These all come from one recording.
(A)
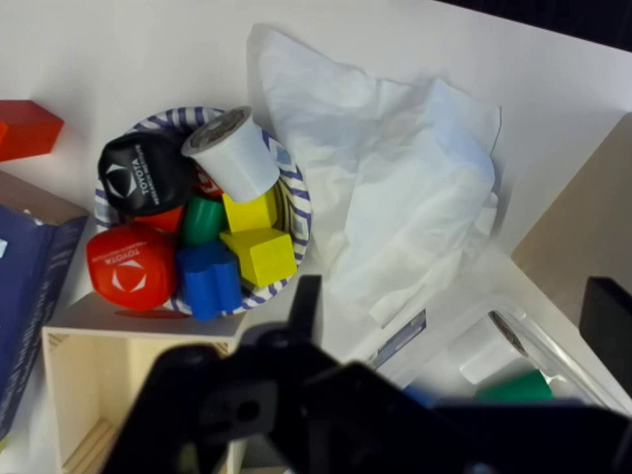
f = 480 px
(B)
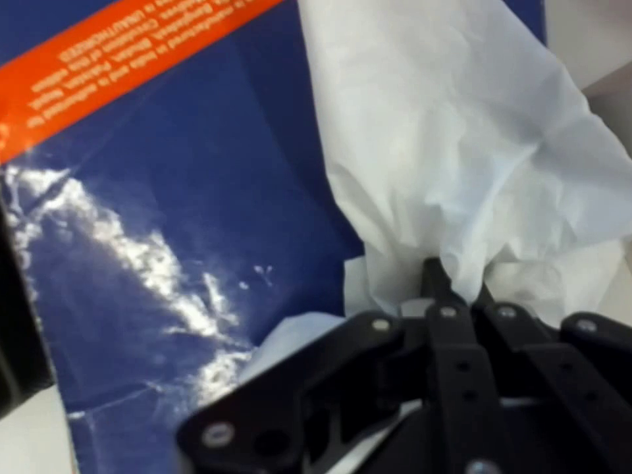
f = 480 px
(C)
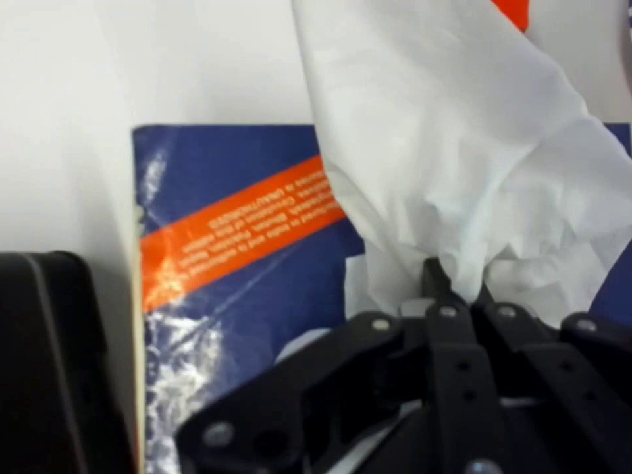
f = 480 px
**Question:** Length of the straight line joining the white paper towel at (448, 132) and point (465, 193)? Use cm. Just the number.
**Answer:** 2.4

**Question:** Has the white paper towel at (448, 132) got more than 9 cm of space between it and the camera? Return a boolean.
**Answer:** True

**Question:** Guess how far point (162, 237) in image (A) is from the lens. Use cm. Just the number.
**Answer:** 33.6

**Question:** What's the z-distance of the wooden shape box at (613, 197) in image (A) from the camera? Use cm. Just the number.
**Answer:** 29.8

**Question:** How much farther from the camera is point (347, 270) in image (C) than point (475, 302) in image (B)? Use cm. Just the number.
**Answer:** 2.5

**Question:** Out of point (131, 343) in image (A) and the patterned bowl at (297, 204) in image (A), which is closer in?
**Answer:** patterned bowl at (297, 204) in image (A)

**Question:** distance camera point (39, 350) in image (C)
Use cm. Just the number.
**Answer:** 18.8

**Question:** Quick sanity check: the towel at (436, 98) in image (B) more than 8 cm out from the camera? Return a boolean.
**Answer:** True

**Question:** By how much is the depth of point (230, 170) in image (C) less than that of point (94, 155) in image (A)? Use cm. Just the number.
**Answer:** 21.2

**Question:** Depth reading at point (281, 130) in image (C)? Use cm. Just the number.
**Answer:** 16.3

